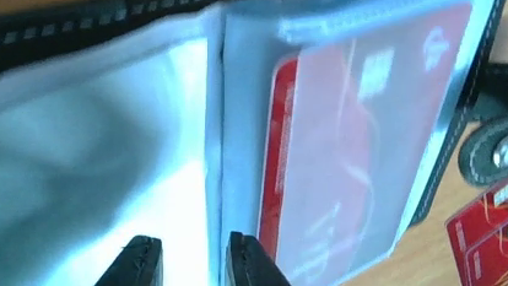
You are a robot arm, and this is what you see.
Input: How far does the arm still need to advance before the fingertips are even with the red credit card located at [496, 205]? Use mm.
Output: 85 millimeters forward.
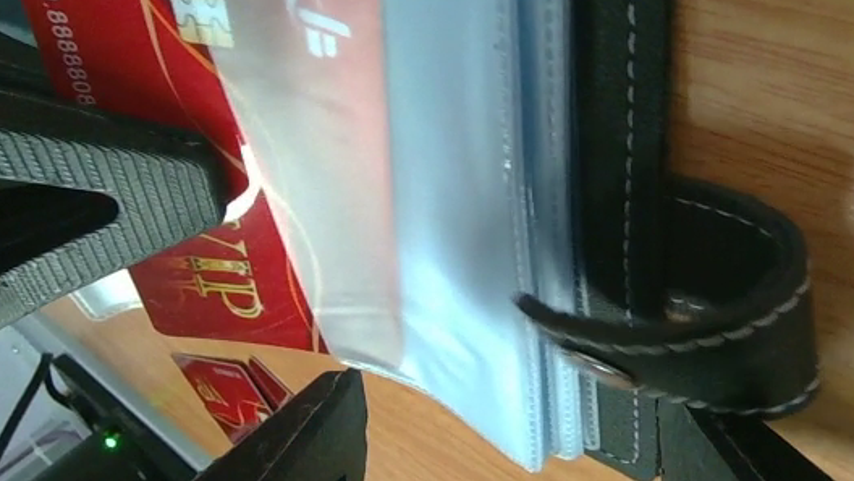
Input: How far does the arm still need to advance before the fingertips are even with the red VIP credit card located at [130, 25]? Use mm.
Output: 22 millimeters forward.
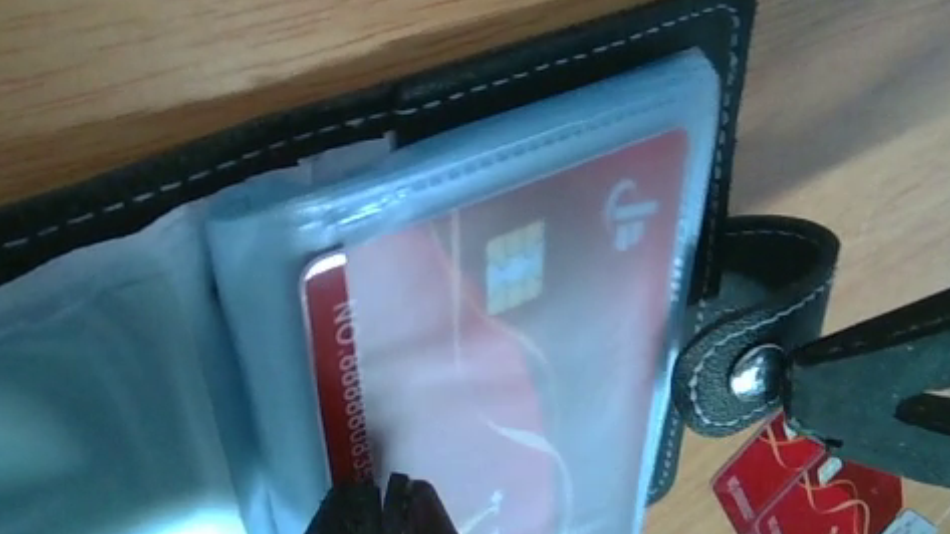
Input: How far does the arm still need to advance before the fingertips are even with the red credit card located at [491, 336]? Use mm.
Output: 10 millimeters forward.
